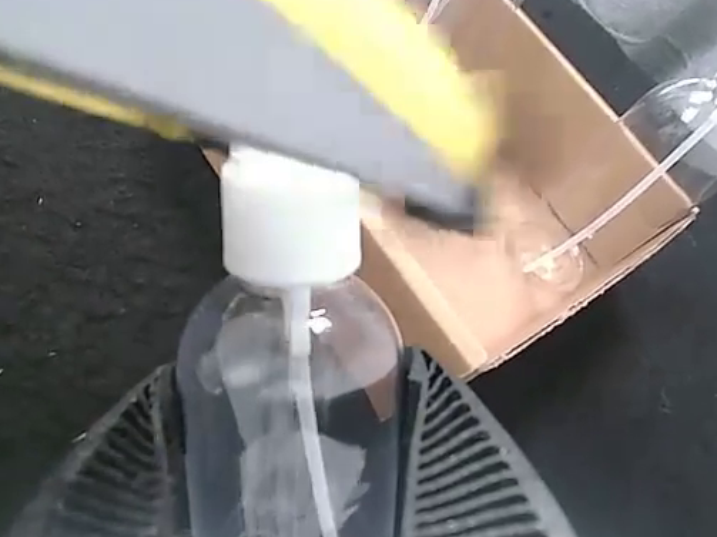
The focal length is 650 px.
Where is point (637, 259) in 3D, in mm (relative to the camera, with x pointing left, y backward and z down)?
(-98, -234, -3)

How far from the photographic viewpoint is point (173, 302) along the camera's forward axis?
200mm

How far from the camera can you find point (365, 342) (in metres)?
0.110

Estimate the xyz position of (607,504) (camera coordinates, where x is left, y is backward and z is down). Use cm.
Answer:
(-8.7, -23.2, 8.3)

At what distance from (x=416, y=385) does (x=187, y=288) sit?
11.0cm

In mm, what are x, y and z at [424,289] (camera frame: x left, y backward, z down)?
(-18, -176, 6)

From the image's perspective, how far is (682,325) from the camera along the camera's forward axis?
11.65 inches

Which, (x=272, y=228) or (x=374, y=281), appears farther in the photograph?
(x=374, y=281)

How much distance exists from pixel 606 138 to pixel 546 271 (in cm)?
5.9

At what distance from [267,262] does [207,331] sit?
20 mm

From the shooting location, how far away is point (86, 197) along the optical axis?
204 millimetres

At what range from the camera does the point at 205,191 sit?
0.225m

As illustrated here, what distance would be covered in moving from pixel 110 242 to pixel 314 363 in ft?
0.398

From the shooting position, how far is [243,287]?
4.17 inches

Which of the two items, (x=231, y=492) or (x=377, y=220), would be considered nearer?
(x=231, y=492)

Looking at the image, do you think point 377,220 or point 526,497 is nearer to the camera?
point 526,497

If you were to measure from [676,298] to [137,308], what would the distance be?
23.9cm

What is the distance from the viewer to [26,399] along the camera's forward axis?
0.169 m

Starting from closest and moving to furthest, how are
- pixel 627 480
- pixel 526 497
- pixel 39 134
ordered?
pixel 526 497 → pixel 39 134 → pixel 627 480

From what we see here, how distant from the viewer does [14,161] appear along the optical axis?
0.652ft

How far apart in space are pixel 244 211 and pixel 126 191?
0.131 m

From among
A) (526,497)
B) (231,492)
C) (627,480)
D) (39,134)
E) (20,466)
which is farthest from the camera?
(627,480)

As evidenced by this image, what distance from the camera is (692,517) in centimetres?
24.5
